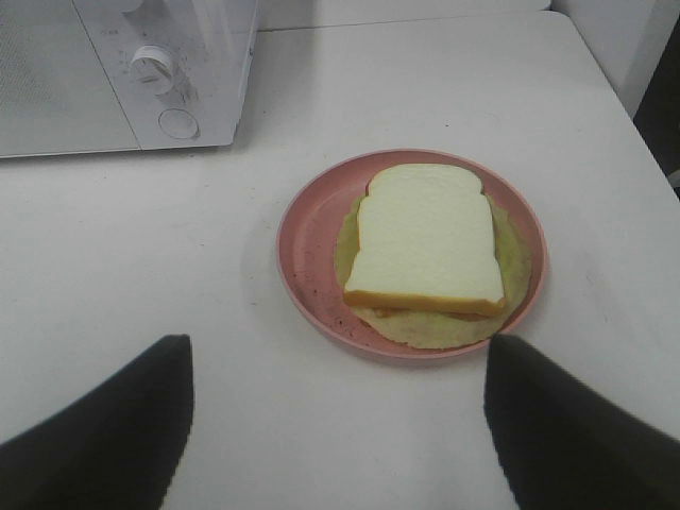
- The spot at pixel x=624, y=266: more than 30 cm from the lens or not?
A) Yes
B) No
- A
